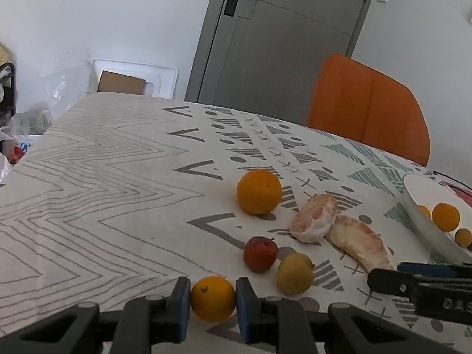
To grasp the red fruit at (261, 253), the gripper must open about 0.024 m.
The image puts the red fruit at (261, 253) at a depth of 0.205 m.
distance from the yellow-brown fruit at (294, 272) to the small orange at (212, 298) is roughly 0.079 m
Of the yellow-brown fruit at (294, 272) and the small orange at (212, 298), the one farther from the camera is the yellow-brown fruit.
